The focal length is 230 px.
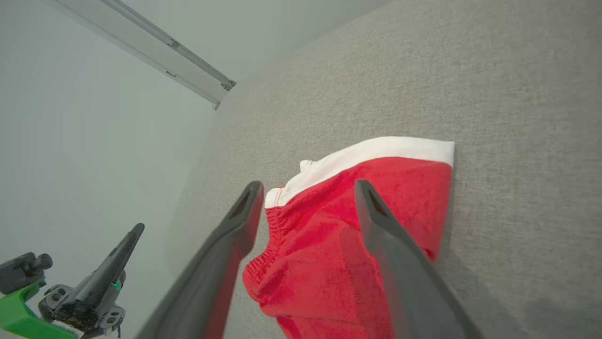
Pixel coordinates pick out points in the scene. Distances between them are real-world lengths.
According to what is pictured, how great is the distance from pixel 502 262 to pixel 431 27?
19.3 cm

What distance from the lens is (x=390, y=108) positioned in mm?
200

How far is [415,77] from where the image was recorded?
0.637 ft

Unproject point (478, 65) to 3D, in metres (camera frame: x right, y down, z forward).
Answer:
(0.127, -0.073, 0.162)

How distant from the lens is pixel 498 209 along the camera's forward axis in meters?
0.128

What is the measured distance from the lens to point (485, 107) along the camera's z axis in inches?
5.88

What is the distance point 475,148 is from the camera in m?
0.146

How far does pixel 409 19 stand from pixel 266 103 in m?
0.227

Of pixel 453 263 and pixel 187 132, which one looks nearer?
pixel 453 263

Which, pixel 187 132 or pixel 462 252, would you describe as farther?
pixel 187 132

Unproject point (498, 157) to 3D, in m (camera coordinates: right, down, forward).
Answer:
(0.118, -0.006, 0.136)

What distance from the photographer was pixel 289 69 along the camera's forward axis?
36.4cm

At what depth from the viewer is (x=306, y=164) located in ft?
0.807

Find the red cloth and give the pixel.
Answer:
(329,254)

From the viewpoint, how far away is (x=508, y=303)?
4.46 inches

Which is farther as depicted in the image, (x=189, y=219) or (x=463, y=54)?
(x=189, y=219)

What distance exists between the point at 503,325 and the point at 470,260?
0.033 metres

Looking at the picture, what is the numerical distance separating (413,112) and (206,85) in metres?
0.874
